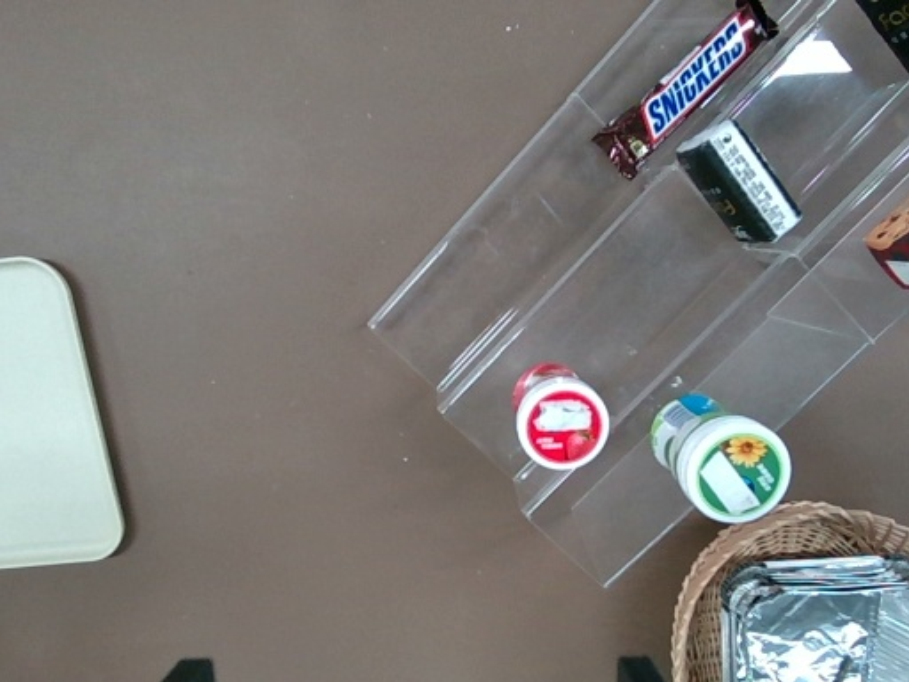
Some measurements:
(1) To stop the red lid seen at (561,418) from being pushed sideways into the green gum seen at (725,466), which side of the red lid seen at (561,418) should a stopper go on, left or right, as the camera sees it?
Solution: right
(2) If you traced a finger across the picture starting from its left side, would it hit the red lid seen at (561,418) after the green gum seen at (725,466)?
Solution: no
